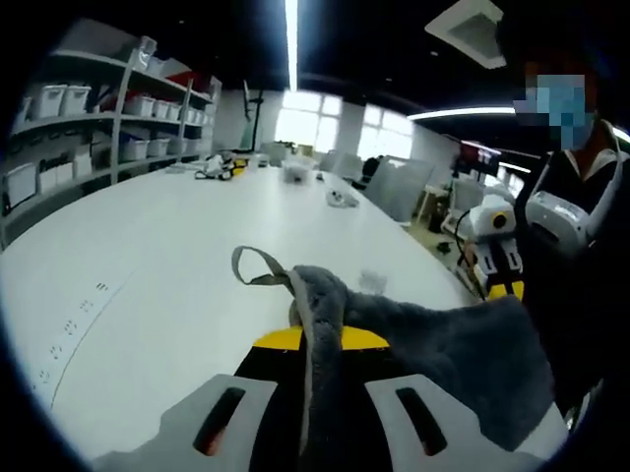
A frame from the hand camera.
[request] distance camera the spot at pixel (x=471, y=122)
A rough figure will do.
[reply] 3.9m
[request] Tell me if the spot at pixel (x=418, y=175) is nearer to the camera than 0.7m.
[reply] no
[request] Looking at this photo, what's the depth of the spot at pixel (x=277, y=170)? A rough figure will do.
[reply] 1.3m
[request] How far apart are the spot at pixel (x=355, y=158) and the spot at pixel (x=444, y=201) in real space, point to point? A rough figure will do.
[reply] 2.2m
